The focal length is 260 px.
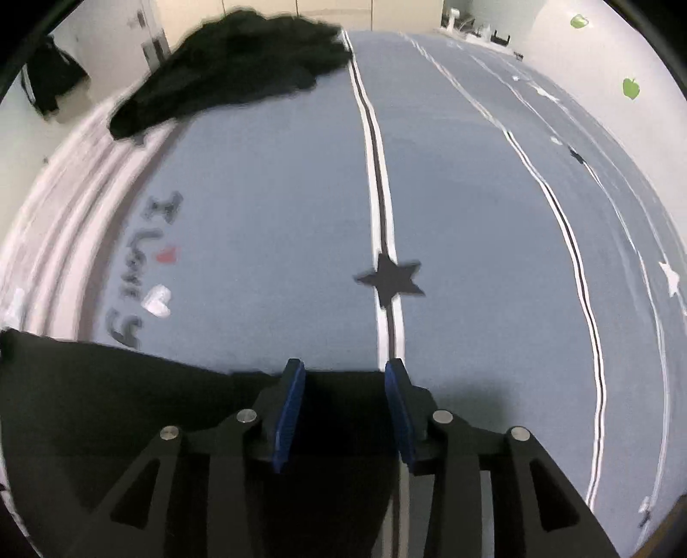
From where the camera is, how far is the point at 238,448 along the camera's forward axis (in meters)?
0.062

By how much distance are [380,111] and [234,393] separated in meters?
0.316

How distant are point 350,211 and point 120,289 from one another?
207mm

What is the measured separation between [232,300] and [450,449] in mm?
149

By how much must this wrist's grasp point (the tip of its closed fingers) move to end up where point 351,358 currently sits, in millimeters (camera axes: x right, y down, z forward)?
(4, -2, 16)

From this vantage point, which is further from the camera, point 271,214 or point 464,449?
point 271,214

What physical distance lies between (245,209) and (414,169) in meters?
0.148

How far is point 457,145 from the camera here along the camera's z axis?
0.227 metres

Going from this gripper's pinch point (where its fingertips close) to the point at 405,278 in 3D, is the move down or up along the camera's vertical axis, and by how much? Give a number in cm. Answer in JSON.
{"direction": "up", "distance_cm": 4.8}

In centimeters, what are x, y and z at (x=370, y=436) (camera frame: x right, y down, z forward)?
(1.5, 7.2, 12.3)

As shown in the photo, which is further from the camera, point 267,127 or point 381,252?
point 267,127

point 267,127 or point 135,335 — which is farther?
point 267,127

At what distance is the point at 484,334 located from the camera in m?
0.146

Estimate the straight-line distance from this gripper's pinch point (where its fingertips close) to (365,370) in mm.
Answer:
18

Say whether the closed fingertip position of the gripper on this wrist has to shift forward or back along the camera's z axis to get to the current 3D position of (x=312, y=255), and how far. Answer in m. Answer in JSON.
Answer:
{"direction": "forward", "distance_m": 0.045}

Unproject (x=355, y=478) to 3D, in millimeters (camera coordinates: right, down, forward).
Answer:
(7, 93, 112)

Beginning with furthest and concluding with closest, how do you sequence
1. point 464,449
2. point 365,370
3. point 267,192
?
point 267,192
point 365,370
point 464,449

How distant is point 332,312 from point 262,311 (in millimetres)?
43

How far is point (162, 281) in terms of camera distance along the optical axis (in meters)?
0.170

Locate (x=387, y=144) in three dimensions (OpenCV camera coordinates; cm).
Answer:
(4.4, -14.9, 22.5)

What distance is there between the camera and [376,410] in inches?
5.08

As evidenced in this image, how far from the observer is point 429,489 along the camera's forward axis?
0.365 feet

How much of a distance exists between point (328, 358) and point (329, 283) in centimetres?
4.7

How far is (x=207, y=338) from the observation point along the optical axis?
15.2 cm

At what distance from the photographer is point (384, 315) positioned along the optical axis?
15.4cm

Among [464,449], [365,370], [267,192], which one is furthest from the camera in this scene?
[267,192]

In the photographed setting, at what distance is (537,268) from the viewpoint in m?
0.162
